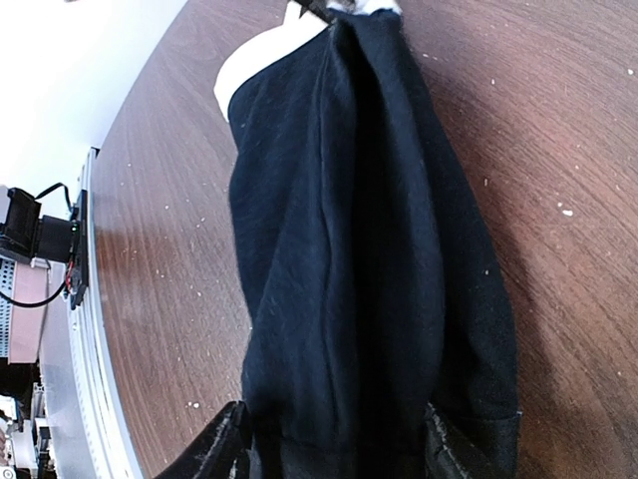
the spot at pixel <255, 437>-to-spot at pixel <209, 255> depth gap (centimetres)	9.0
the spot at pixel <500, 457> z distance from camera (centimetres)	7.3
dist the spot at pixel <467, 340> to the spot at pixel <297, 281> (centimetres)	5.2
